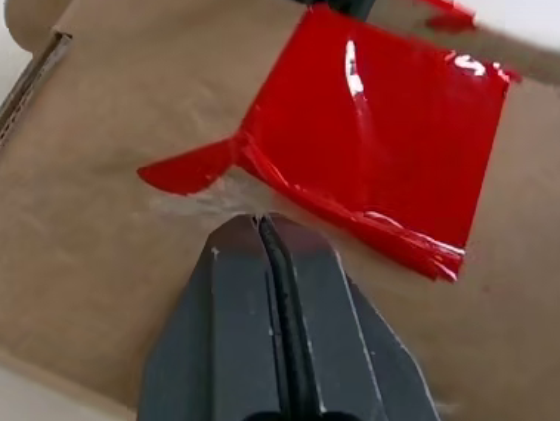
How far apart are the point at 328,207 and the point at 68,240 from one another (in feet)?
0.15

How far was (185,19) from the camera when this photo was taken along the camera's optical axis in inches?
4.75

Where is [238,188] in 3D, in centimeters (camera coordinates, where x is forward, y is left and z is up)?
(10.6, 0.8, 0.4)

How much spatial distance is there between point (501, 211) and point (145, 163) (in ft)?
0.21

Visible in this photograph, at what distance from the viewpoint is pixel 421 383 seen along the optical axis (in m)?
0.07

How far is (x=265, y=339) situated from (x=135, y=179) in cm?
5.0

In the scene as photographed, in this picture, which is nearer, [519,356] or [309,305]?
[309,305]

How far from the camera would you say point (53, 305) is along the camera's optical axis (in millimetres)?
92

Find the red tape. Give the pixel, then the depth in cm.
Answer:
(386, 127), 11.4 cm

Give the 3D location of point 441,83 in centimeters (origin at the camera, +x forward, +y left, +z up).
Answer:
(11.9, -3.2, 2.6)

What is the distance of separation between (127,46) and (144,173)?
0.03 metres

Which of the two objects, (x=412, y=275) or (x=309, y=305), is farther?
(x=412, y=275)

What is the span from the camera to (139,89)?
112mm

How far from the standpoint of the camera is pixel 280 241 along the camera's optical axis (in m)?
0.09

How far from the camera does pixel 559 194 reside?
11.2cm

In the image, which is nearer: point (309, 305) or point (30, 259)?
point (309, 305)

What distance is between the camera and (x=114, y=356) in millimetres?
90

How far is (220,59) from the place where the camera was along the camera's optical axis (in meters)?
0.12
